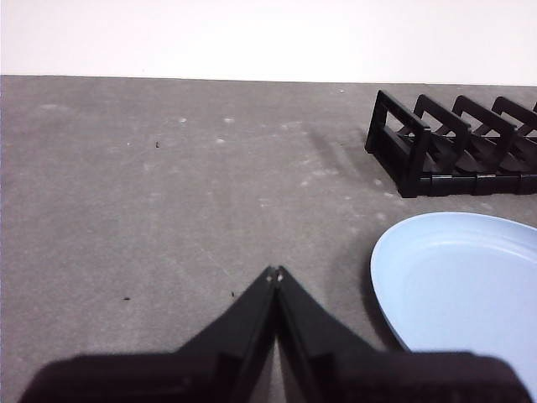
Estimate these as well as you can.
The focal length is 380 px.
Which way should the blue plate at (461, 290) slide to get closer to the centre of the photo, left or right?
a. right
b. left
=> b
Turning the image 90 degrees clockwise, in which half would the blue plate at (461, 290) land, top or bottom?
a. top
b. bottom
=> b
